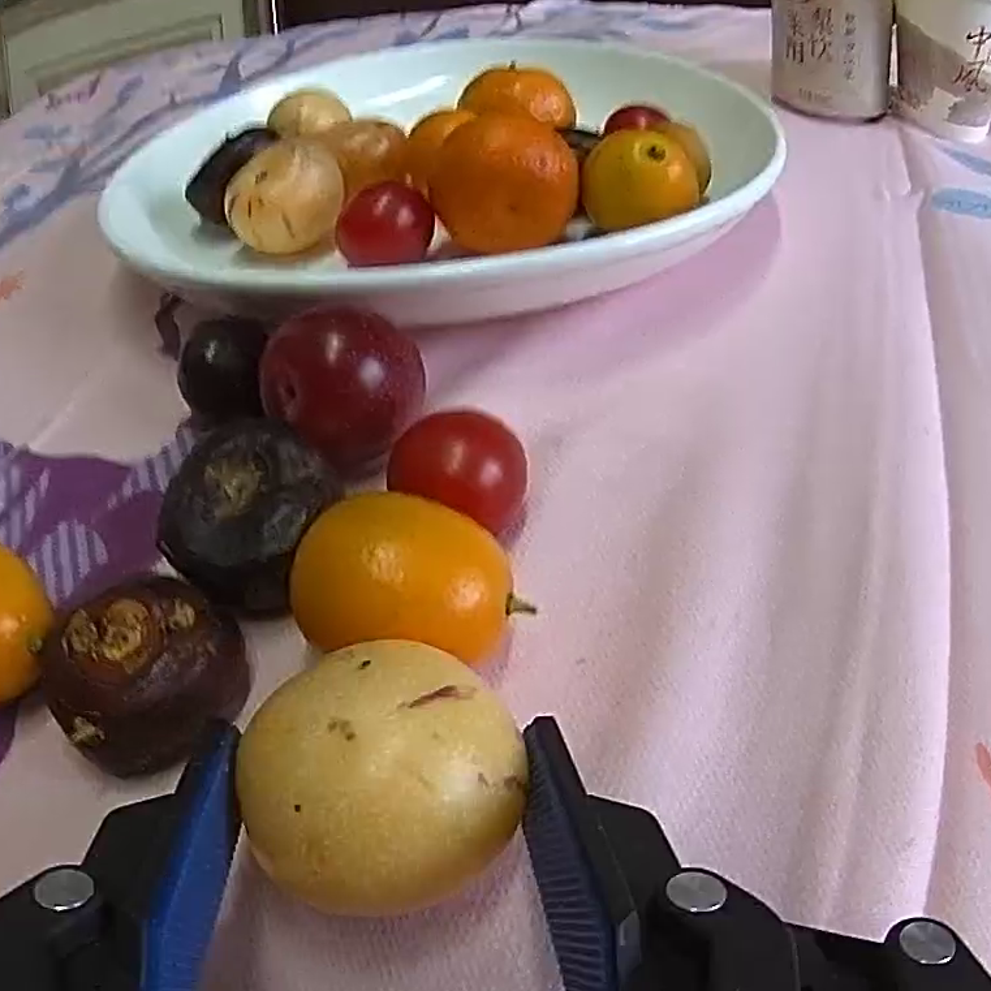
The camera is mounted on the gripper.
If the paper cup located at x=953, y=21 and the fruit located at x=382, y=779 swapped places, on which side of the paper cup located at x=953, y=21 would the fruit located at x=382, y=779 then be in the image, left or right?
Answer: right
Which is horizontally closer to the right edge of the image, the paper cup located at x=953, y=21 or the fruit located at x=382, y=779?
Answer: the paper cup
